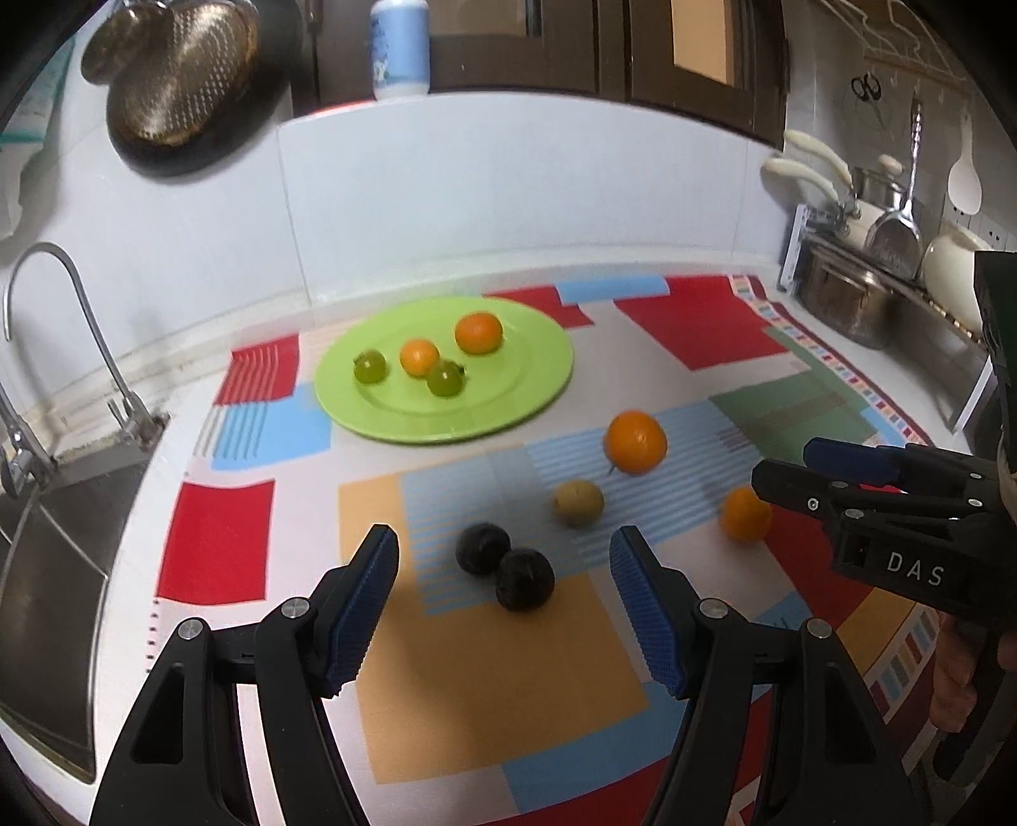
Which word wrongly describes where the yellow-brown fruit at (579, 501) is relative to the small orange at (745, 513), right or left?
A. right B. left
A
Turn this photo 90° to the right: does the small orange at (745, 513) end up above or below the yellow-brown fruit at (579, 501)?
A. above B. below
B
